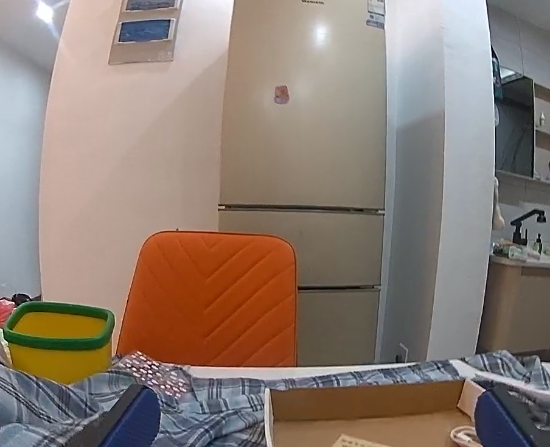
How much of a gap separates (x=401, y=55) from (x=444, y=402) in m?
1.682

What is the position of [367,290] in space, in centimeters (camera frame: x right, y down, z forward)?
(29.6, 21.4, 116.4)

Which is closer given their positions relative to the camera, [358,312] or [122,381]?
[122,381]

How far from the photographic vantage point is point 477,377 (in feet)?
1.417

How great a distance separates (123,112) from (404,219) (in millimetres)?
1353

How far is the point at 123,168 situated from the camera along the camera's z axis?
1.581m

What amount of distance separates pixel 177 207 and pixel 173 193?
0.062 m

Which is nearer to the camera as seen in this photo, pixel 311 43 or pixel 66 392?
pixel 66 392

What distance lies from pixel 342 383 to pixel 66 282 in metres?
1.563

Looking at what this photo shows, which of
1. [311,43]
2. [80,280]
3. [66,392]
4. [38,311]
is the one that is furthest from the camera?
[80,280]

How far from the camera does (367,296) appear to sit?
45.79 inches

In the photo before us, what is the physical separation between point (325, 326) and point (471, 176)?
78.0 centimetres

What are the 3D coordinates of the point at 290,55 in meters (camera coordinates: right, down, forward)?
(0.038, -0.540, 1.116)

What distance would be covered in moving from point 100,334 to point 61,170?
1.486 metres

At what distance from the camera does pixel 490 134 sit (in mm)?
1265

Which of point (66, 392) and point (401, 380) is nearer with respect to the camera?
point (66, 392)

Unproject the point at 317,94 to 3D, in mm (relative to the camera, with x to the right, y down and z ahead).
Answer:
(126, -411, 1129)

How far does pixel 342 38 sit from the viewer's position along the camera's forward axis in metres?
1.129

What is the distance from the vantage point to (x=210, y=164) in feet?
5.294

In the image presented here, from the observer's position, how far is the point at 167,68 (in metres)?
1.578

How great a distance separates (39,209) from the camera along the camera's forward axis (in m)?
1.549

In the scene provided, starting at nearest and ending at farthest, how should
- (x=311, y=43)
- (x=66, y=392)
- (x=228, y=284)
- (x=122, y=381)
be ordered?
(x=66, y=392) → (x=122, y=381) → (x=228, y=284) → (x=311, y=43)

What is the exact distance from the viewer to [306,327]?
1.146 metres
